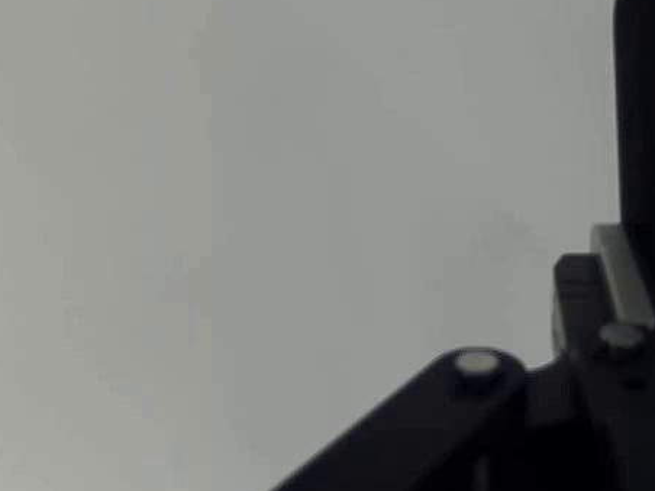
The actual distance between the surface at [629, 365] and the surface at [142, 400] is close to 15.8cm.
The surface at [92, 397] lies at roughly 25.5cm from the camera.
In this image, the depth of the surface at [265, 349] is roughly 24.5cm.
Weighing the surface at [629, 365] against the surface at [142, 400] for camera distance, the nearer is the surface at [629, 365].
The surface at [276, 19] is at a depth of 24.1cm.
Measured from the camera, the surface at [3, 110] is 25.6cm away.
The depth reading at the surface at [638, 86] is 16.5cm.
